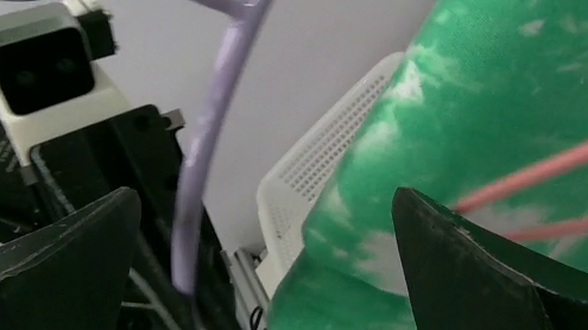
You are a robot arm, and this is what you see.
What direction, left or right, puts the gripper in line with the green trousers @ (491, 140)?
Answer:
Right
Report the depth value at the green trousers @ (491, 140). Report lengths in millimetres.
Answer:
Approximately 164 mm
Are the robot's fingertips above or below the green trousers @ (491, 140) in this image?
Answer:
Below
